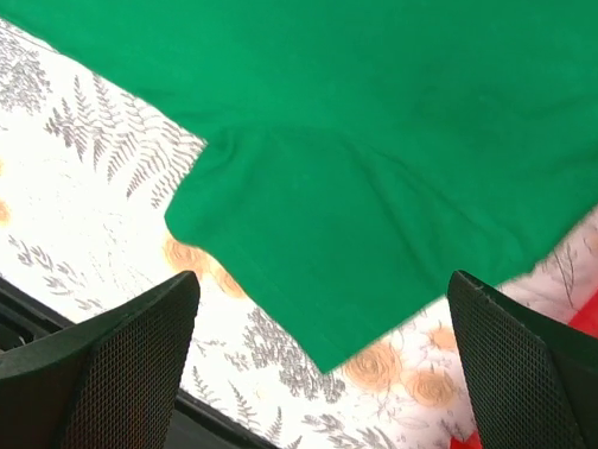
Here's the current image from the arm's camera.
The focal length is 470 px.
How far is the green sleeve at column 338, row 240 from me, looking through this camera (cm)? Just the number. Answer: 28.1
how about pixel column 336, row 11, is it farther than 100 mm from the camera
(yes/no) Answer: yes
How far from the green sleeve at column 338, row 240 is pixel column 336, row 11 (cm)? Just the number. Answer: 12.8
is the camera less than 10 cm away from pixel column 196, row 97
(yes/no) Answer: no
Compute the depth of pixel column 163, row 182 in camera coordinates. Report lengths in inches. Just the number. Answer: 12.5
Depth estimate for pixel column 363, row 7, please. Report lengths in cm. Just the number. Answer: 23.6
